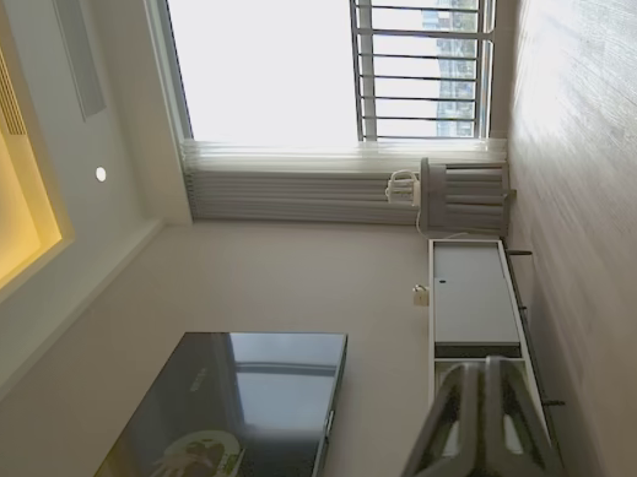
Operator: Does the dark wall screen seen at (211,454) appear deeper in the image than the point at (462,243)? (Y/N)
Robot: N
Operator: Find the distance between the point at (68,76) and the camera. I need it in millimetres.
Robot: Around 3754 mm.
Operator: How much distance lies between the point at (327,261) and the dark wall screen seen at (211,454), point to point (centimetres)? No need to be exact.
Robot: 138 cm
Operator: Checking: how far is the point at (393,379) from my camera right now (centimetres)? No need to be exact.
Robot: Around 235 cm.
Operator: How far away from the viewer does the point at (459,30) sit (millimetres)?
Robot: Around 3536 mm.
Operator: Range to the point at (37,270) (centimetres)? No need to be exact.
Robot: Roughly 327 cm.
